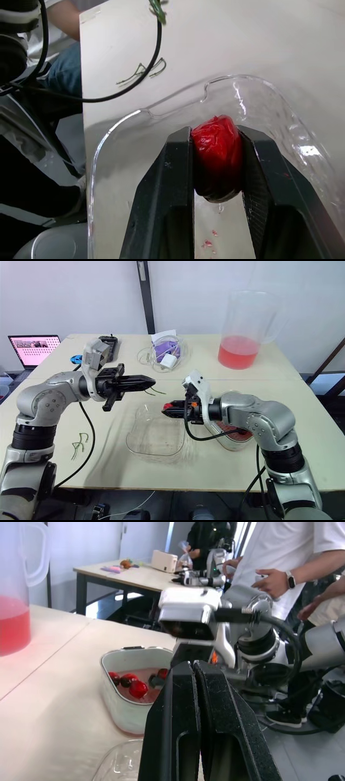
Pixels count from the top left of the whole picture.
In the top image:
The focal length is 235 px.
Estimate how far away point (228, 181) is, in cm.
7.9
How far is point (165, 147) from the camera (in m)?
0.074
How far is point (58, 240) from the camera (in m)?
0.345
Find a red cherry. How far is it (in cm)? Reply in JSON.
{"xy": [217, 156], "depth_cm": 7.8}
